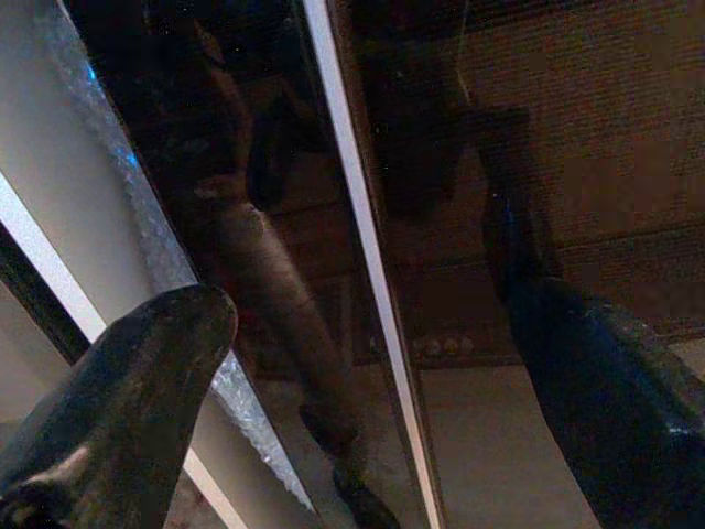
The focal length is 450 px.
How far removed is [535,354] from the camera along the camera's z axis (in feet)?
0.291

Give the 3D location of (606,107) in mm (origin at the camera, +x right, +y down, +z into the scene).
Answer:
(47, -28, 82)

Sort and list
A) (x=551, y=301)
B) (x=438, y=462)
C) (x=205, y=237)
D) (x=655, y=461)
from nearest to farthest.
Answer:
(x=655, y=461) → (x=551, y=301) → (x=205, y=237) → (x=438, y=462)

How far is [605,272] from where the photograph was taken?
0.340 ft

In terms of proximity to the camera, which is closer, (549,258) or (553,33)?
(553,33)

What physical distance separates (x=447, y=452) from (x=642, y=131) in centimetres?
11.2

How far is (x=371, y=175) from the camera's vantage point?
0.093 meters

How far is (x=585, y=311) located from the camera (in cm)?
7.7

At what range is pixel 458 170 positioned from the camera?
3.61 inches

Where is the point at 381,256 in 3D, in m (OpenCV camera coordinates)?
(0.007, 0.000, 0.105)

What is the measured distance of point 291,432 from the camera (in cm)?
15.6

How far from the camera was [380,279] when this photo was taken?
108 millimetres

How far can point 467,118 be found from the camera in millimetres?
85

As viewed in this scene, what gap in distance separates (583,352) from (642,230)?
0.130ft

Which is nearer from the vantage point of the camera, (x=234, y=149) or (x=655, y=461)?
(x=655, y=461)

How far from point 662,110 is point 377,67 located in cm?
5.3

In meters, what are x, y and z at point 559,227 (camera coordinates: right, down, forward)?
(0.046, -0.007, 0.098)

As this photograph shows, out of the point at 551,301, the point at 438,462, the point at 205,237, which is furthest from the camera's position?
the point at 438,462

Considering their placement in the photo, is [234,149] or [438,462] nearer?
[234,149]

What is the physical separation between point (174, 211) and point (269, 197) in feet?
0.080

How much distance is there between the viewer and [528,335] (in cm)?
9.2
